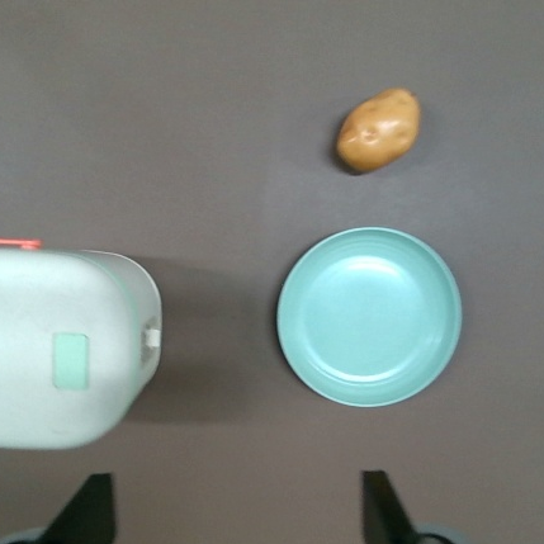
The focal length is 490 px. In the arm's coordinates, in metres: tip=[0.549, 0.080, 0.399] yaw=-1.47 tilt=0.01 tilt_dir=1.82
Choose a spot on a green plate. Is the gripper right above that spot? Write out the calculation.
Green plate: at (368, 316)
Where the gripper would land: (270, 306)
Error right in the image ≈ 0.109 m
Error up in the image ≈ -0.013 m
Image right, in the arm's axes = (cos(yaw), sin(yaw)) = (cos(-1.47), sin(-1.47)) = (0.101, -0.995)
Image up, in the arm's axes = (-sin(yaw), cos(yaw)) = (0.995, 0.101)
Move = error right × image right + error up × image up = 0.109 × (0.101, -0.995) + (-0.013) × (0.995, 0.101) = (-0.002, -0.110) m
Target = tip + move = (0.549, 0.080) + (-0.002, -0.110) = (0.547, -0.030) m
Distance to move = √((-0.002)² + (-0.110)²) = 0.110 m
Lined up (within 0.02 m)? 0.110 ≥ 0.02, so no
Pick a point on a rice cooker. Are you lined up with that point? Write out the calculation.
Rice cooker: at (20, 349)
Where the gripper would land: (270, 306)
Error right in the image ≈ -0.186 m
Error up in the image ≈ -0.003 m
Image right, in the arm's axes = (cos(yaw), sin(yaw)) = (cos(-1.47), sin(-1.47)) = (0.101, -0.995)
Image up, in the arm's axes = (-sin(yaw), cos(yaw)) = (0.995, 0.101)
Move = error right × image right + error up × image up = -0.186 × (0.101, -0.995) + (-0.003) × (0.995, 0.101) = (-0.022, 0.185) m
Target = tip + move = (0.549, 0.080) + (-0.022, 0.185) = (0.527, 0.265) m
Distance to move = √((-0.022)² + 0.185²) = 0.186 m
Lined up (within 0.02 m)? 0.186 ≥ 0.02, so no
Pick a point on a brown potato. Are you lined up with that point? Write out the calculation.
Brown potato: at (378, 131)
Where the gripper would land: (270, 306)
Error right in the image ≈ 0.111 m
Error up in the image ≈ 0.178 m
Image right, in the arm's axes = (cos(yaw), sin(yaw)) = (cos(-1.47), sin(-1.47)) = (0.101, -0.995)
Image up, in the arm's axes = (-sin(yaw), cos(yaw)) = (0.995, 0.101)
Move = error right × image right + error up × image up = 0.111 × (0.101, -0.995) + 0.178 × (0.995, 0.101) = (0.188, -0.092) m
Target = tip + move = (0.549, 0.080) + (0.188, -0.092) = (0.737, -0.012) m
Distance to move = √(0.188² + (-0.092)²) = 0.209 m
Lined up (within 0.02 m)? 0.209 ≥ 0.02, so no
